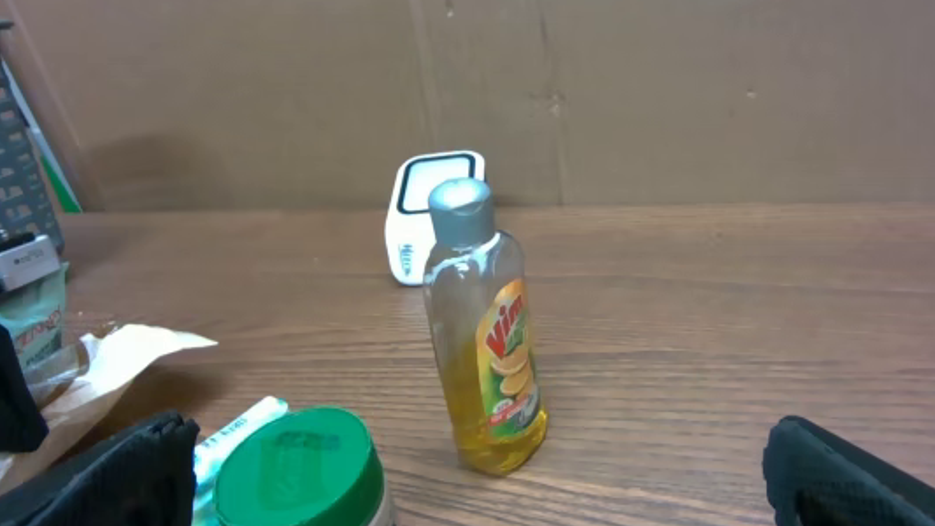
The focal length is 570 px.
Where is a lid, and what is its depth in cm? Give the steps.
Position in the image: (299, 483)
Edge pixels: (218, 479), (383, 479)
Span in pixels = 383 - 218 = 165 px
True span ≈ 6.7 cm
Depth = focal length · true span / span in pixels = 570 · 6.7 / 165 = 23.1 cm
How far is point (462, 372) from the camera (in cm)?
29.2
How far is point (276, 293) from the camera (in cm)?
55.6
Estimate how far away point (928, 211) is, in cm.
51.8
